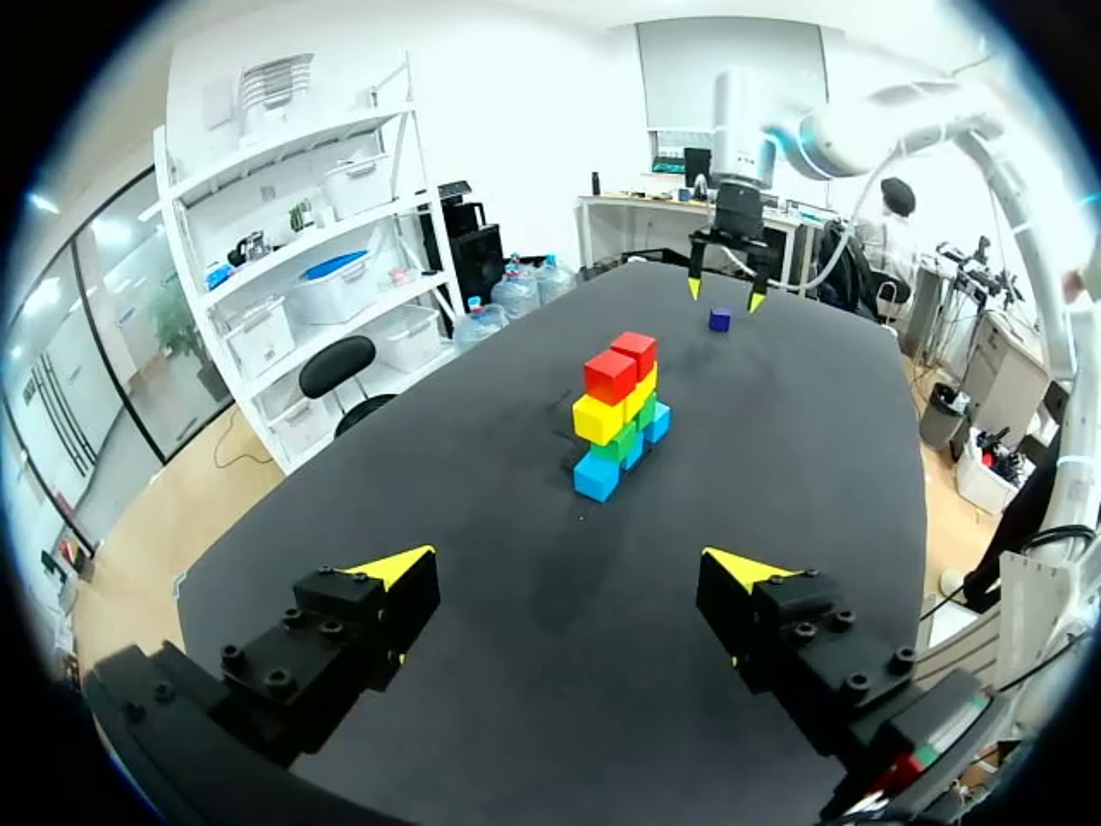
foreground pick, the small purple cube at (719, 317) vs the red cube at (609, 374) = The red cube.
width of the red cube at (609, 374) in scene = 1.7 inches.
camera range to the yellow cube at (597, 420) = 11.1 inches.
